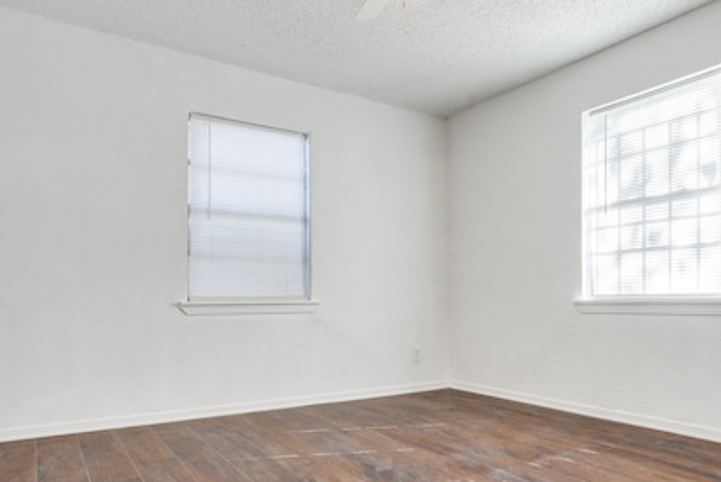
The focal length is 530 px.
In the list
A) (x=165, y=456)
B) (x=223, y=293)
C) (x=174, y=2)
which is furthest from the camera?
(x=223, y=293)

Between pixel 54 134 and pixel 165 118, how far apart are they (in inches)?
26.5

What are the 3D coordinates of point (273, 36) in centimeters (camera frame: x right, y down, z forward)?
(-55, -132, 368)

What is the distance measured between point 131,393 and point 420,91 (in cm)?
319

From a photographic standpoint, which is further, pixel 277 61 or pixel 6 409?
pixel 277 61

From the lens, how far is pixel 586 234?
3.75 m

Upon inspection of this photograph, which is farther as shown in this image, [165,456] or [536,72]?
[536,72]

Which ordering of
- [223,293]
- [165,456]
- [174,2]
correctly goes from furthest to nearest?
[223,293] > [174,2] > [165,456]

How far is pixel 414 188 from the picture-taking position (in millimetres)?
4938

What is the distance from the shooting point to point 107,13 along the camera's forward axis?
3465mm

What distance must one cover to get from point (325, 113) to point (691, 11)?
8.71 feet

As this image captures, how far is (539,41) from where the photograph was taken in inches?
143

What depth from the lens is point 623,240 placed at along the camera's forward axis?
354cm

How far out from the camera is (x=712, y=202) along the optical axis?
3026 millimetres

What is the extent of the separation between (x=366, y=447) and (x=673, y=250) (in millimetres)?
2251

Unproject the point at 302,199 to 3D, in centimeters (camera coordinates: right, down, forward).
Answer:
(-45, -32, 439)

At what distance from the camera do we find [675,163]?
10.7ft

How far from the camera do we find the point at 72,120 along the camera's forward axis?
140 inches

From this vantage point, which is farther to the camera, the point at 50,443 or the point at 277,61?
the point at 277,61

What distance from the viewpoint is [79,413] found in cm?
336

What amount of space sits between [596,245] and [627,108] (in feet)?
3.13

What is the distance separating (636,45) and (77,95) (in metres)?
3.61

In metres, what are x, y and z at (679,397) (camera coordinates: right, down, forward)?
(1.95, 0.95, 3.03)
